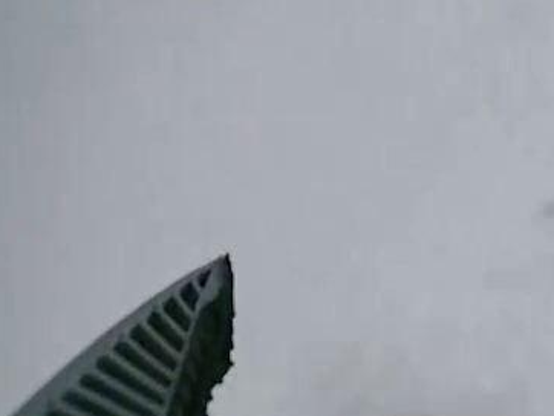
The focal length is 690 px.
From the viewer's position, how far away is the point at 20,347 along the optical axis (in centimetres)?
24.4

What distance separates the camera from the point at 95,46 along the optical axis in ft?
0.823

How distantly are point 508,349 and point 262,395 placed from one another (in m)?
0.098

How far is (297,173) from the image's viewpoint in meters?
0.261

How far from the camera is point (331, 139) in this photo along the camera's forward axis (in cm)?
26.3

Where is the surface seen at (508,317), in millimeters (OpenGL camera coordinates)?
(91, -43, -274)

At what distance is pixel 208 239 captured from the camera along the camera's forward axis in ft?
0.837

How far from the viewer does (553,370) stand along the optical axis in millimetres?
276

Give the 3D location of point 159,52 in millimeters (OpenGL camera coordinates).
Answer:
(-43, 57, -254)

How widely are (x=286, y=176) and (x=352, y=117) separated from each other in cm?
3.5

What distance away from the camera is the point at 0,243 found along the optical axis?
24.6 cm

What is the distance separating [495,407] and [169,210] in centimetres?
14.7

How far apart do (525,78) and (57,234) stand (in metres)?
0.192

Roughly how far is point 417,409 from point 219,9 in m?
0.169

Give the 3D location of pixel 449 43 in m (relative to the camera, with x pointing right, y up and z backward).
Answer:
(0.069, 0.066, -0.273)

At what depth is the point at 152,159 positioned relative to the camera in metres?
0.253

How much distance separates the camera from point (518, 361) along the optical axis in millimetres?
274

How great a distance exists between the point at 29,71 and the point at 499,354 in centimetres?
20.7
